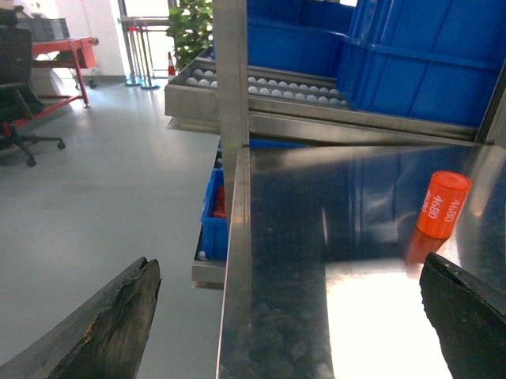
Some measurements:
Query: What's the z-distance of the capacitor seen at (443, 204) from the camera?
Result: The depth is 41.4 centimetres.
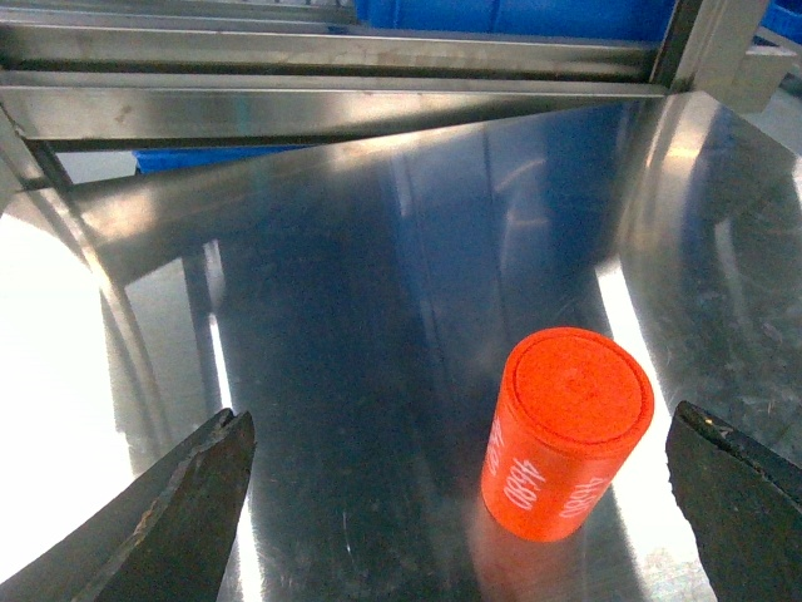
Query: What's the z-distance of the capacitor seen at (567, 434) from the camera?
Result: The depth is 15.1 centimetres.
